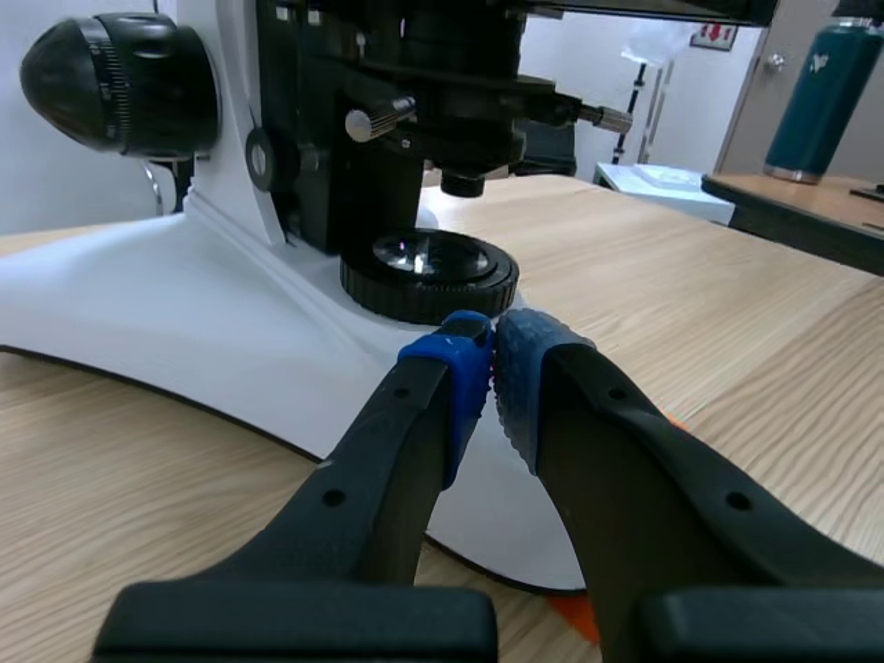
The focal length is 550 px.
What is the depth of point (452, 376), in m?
0.123
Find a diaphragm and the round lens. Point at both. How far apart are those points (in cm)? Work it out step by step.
Diaphragm: pixel (468, 142), depth ≈ 17.1 cm
Round lens: pixel (430, 271), depth ≈ 18.3 cm
Difference across the image ≈ 4.1 cm
Depth difference = 18.3 − 17.1 = 1.2 cm
Straight-line distance = √(difference across the image² + depth difference²) = √(4.1² + 1.2²) = 4.3 cm
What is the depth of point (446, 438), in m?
0.126
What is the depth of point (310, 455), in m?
0.204
